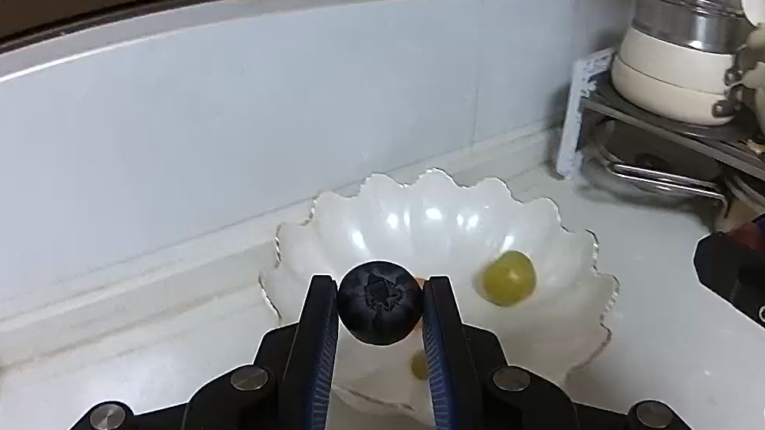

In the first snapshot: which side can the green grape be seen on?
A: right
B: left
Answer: A
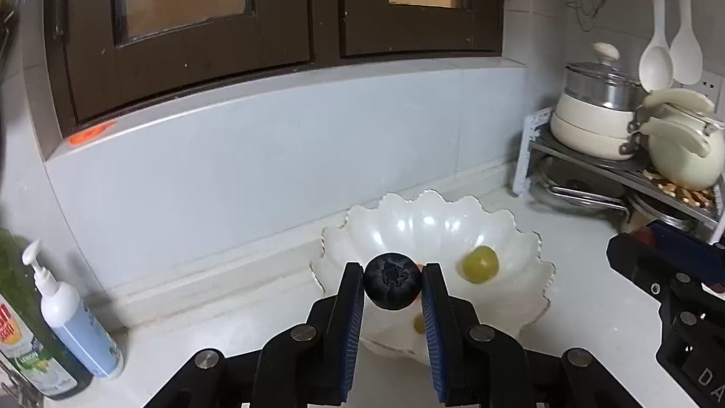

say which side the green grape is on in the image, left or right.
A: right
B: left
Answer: A
